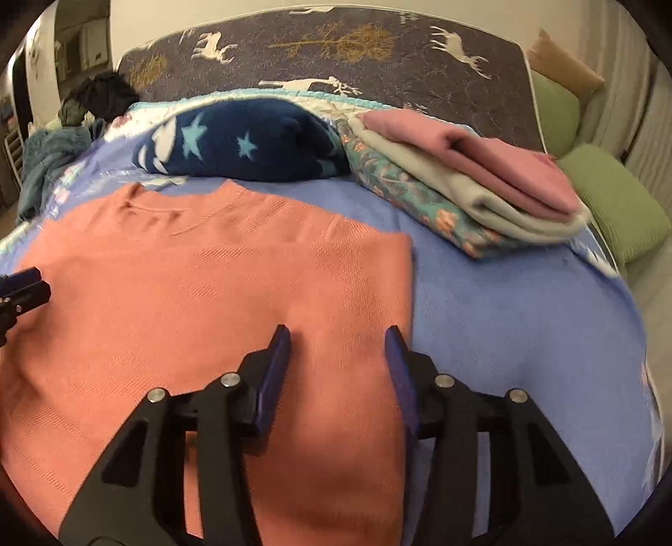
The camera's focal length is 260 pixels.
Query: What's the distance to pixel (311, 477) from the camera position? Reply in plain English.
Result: Depth: 69 mm.
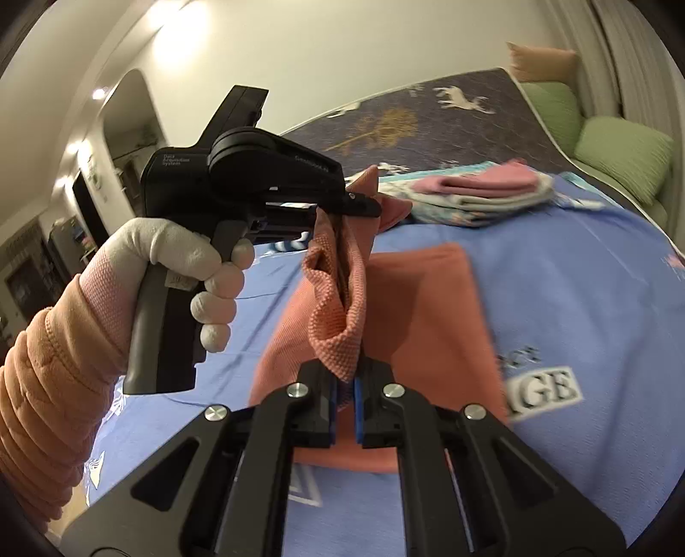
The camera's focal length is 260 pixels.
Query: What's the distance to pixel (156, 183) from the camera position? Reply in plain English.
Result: Depth: 101 mm.
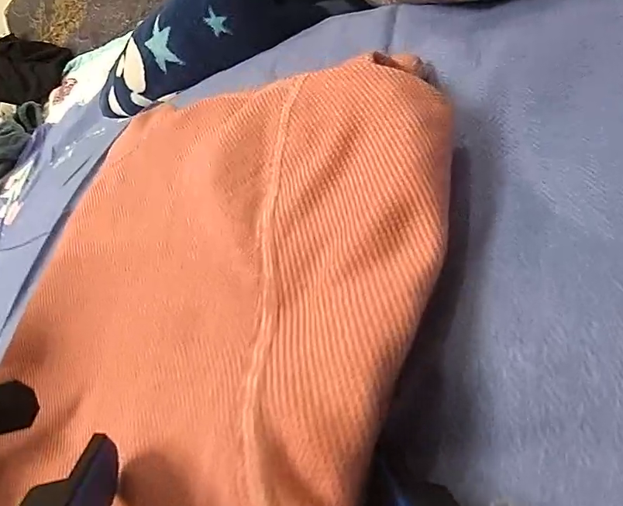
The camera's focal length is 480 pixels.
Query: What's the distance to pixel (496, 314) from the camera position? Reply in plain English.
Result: Depth: 125 mm.
